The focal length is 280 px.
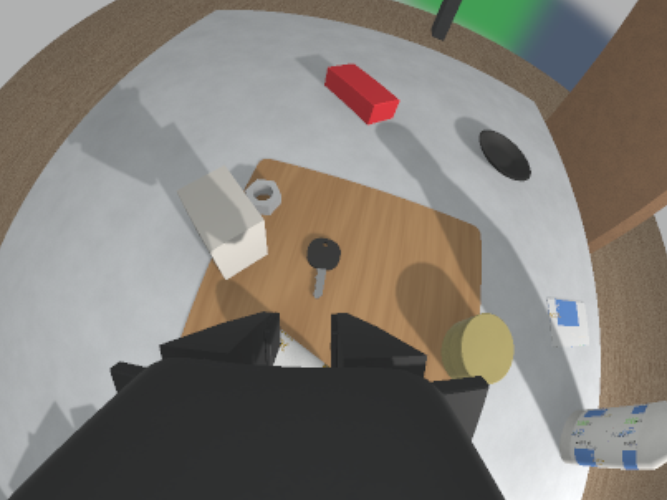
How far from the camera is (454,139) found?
317 millimetres

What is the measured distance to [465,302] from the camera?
0.730 ft

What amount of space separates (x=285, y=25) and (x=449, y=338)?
0.553 metres

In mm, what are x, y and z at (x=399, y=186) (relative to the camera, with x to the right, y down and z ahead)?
(64, -62, 264)

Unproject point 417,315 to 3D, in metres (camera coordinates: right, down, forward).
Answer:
(0.066, 0.051, 0.210)

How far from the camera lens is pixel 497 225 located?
0.880 ft

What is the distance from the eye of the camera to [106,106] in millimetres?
259

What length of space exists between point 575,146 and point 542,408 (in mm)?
1216

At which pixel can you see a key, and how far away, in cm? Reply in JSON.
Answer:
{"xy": [323, 260], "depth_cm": 21.3}

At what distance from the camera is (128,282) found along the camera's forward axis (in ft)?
0.595

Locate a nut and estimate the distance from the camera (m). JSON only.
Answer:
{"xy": [267, 191], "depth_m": 0.229}

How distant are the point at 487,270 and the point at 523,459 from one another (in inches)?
7.49

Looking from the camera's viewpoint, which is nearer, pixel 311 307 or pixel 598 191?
pixel 311 307

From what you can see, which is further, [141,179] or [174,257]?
[141,179]

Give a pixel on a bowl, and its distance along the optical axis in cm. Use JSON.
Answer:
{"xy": [503, 156], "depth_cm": 32.2}

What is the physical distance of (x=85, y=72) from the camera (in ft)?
4.391

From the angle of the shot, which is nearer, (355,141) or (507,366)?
(507,366)

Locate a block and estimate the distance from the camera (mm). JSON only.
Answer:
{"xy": [225, 221], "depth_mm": 161}

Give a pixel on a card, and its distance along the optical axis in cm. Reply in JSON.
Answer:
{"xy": [568, 323], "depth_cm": 23.4}

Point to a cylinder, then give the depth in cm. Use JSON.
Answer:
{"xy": [479, 348], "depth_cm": 17.7}

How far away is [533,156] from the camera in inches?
13.89

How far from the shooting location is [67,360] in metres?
0.142

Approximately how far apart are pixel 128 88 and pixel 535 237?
0.569 meters
